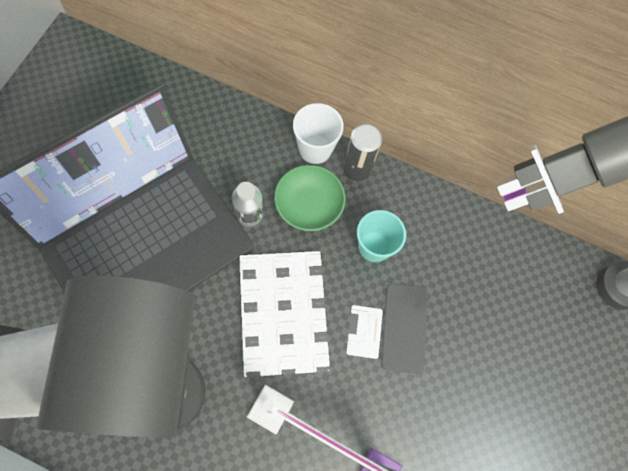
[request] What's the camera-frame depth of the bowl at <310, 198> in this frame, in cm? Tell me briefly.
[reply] About 107.1 cm from the camera.
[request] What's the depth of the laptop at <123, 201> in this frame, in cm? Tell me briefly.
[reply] About 103.9 cm from the camera.
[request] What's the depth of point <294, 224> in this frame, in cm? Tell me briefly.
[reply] About 103.8 cm from the camera.
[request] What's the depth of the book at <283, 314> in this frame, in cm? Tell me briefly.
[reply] About 98.3 cm from the camera.
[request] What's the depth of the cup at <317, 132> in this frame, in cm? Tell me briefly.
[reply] About 110.6 cm from the camera.
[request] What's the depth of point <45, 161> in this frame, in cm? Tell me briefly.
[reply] About 87.4 cm from the camera.
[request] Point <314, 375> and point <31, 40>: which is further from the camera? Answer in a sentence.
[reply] Point <31, 40> is the farther one.
